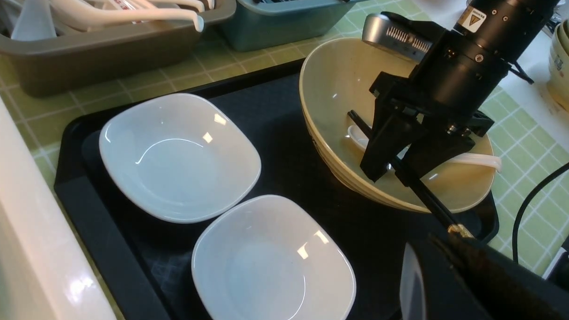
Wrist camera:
How far is pixel (544, 306) from where the picture was taken?
Options: 7.6cm | 1.0cm | 1.9cm | 3.9cm
7.6cm
Distance of pixel (311, 158) from the lens?
Options: 8.3cm | 14.7cm | 26.0cm | 45.9cm
45.9cm
How far is pixel (165, 306) from where the picture was taken?
Options: 49.8cm | 17.9cm | 29.9cm
29.9cm
Is pixel (203, 239) nearer the camera than pixel (102, 103), or is it the reverse?
Options: pixel (203, 239) | pixel (102, 103)
pixel (203, 239)
From where this photo was taken, how far away is pixel (60, 40)?
Options: 31.7cm | 21.6cm
31.7cm
Tell me how far into the scene pixel (288, 292) sits, measured from the camera.
Options: 35.3cm | 76.5cm
35.3cm
